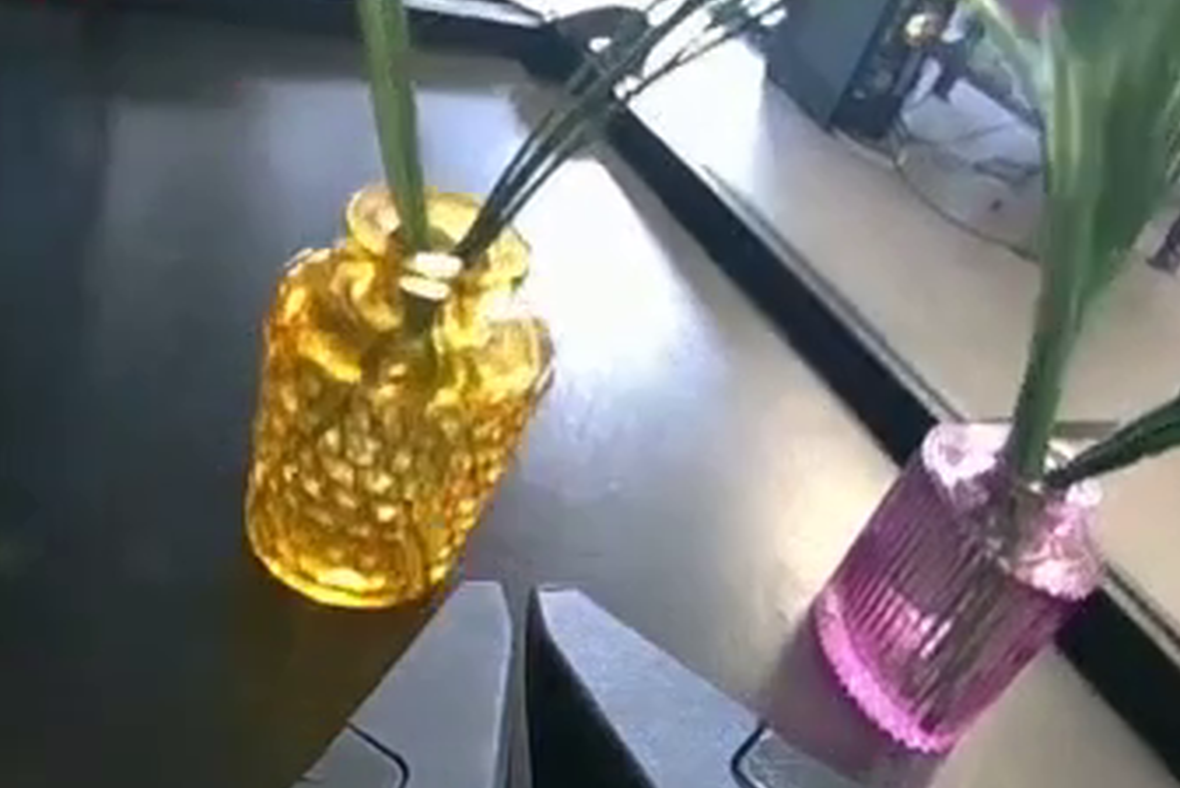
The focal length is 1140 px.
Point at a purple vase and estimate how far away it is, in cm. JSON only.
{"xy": [964, 579], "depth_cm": 29.7}
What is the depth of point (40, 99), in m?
0.479
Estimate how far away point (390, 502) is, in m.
0.281
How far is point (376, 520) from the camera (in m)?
0.285
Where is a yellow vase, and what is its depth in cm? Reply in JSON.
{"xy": [411, 351], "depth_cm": 25.9}
